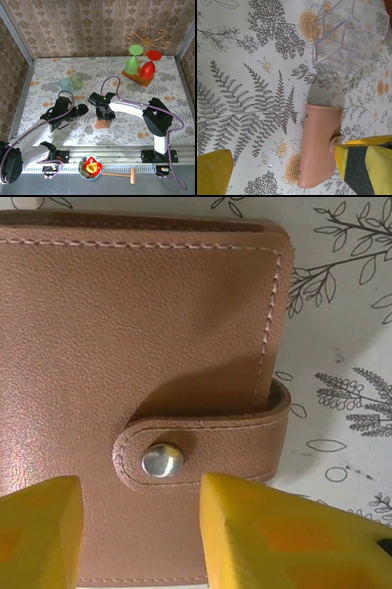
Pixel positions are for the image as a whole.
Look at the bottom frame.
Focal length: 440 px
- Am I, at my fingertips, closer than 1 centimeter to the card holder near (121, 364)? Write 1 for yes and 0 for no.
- 0
